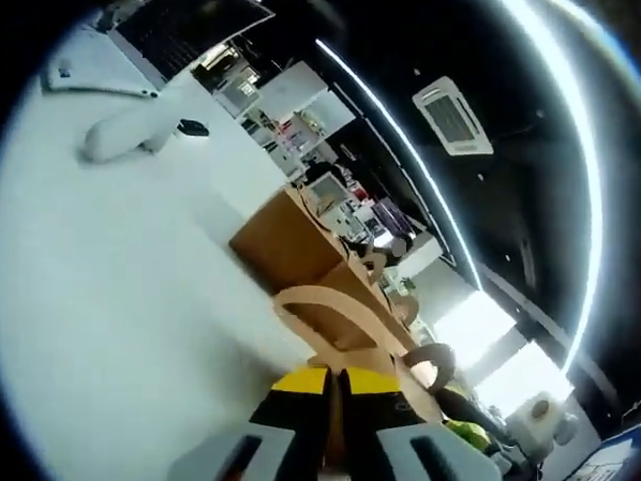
**Question:** From this vantage point, how far off is point (206, 153)? (in feet) Round it.
**Answer:** Close to 1 foot.

**Question:** Tell me which of point (407, 336) and point (221, 377) sits nearer to the lens.
**Answer:** Point (221, 377) is closest.

**Question:** Point (460, 183) vs point (478, 309): is the first one nearer the camera? (yes/no)
**Answer:** yes

**Question:** Could you tell me how far apart point (471, 318) and point (460, 183) really are? (in feet) Round it.
**Answer:** They're about 10 feet apart.

